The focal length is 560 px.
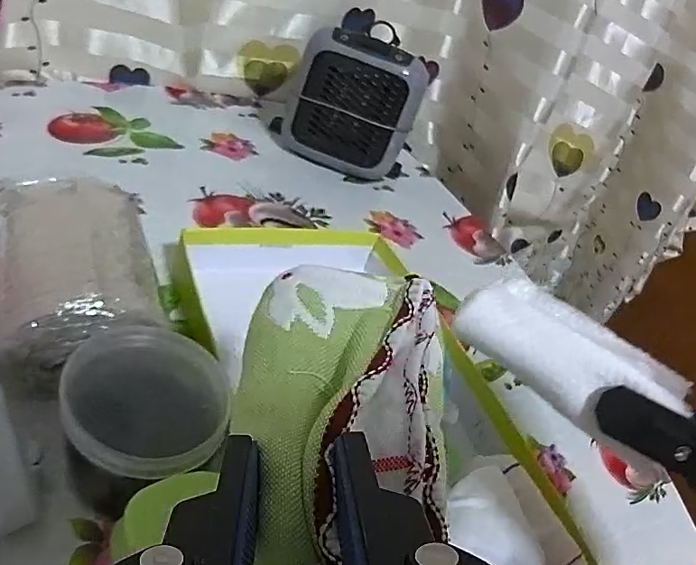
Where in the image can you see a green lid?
(157,506)

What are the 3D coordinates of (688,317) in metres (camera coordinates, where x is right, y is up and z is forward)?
(0.658, -0.058, 0.926)

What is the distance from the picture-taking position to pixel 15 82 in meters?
0.487

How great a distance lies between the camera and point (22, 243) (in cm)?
24.3

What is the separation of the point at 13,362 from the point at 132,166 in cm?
26.6

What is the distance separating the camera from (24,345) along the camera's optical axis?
210 mm

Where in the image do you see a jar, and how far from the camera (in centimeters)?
[147, 399], 20.5 centimeters

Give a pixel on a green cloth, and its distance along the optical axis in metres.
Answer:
(301, 362), 0.139 metres

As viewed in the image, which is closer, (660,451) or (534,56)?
(660,451)

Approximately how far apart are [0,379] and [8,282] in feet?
0.154

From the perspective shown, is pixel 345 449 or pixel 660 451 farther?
pixel 660 451

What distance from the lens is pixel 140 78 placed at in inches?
21.95

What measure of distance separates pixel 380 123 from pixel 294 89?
3.50 inches

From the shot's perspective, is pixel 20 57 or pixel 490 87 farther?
pixel 490 87

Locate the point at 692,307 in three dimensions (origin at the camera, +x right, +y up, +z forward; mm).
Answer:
(665, -39, 920)

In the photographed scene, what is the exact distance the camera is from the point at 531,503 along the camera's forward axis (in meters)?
0.246

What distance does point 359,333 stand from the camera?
14.6 cm

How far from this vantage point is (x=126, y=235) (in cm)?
27.8

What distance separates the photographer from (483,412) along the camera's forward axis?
32.1 centimetres

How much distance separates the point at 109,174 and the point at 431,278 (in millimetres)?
279
